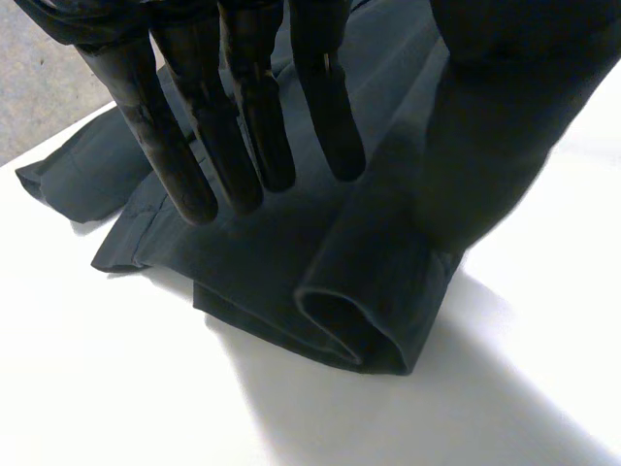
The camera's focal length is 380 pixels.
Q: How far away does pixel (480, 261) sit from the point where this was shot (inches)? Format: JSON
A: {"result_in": 10.3}
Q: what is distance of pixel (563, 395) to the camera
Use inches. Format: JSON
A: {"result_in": 7.9}
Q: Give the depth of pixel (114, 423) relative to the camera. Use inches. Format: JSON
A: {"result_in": 10.2}
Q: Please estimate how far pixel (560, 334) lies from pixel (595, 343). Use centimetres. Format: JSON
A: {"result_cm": 1.7}
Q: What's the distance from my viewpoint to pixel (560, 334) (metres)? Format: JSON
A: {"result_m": 0.219}
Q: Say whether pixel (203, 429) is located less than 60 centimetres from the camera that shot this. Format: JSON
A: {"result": true}
